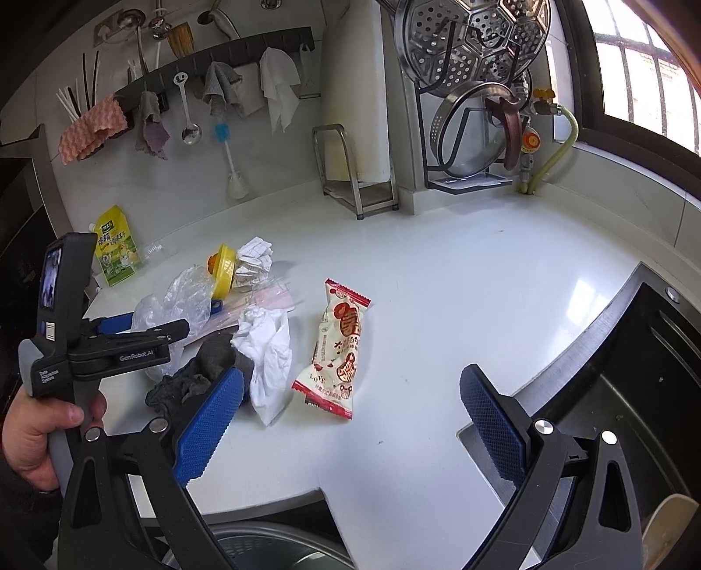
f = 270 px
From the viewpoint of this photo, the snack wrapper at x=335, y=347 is 21.5 cm away.
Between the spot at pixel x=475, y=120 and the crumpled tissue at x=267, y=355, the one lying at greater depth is the spot at pixel x=475, y=120.
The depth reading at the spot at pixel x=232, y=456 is 16.0 cm.
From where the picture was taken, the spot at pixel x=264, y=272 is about 31.8 cm away.
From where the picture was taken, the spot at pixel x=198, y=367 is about 20.0 cm away.
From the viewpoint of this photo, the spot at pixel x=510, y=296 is 24.5 cm away.
